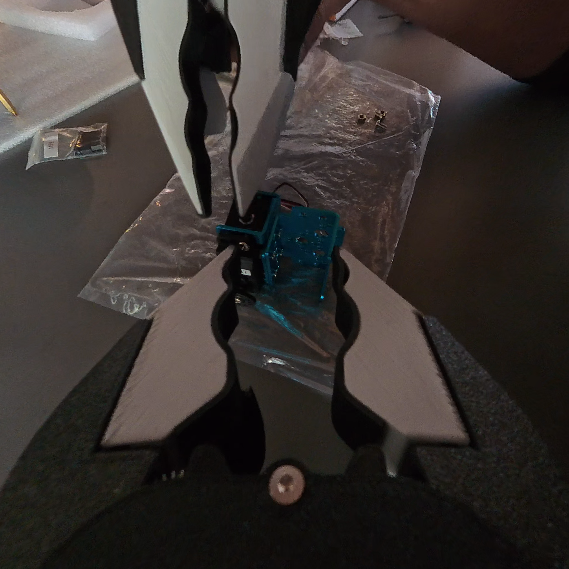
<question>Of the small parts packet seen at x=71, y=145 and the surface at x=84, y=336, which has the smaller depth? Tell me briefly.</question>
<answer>Pretty sure it's the surface at x=84, y=336.</answer>
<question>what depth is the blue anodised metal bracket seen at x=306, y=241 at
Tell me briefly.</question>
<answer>I'd estimate 17.3 centimetres.</answer>
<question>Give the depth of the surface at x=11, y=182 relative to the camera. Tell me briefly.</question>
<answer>Approximately 24.7 centimetres.</answer>
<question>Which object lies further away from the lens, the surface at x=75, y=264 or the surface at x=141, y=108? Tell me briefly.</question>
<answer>I think the surface at x=141, y=108.</answer>
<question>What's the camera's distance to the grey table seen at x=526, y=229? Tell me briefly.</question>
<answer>The grey table seen at x=526, y=229 sits about 22.1 centimetres away.</answer>
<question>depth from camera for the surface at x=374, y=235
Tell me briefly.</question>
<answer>Around 22.0 centimetres.</answer>
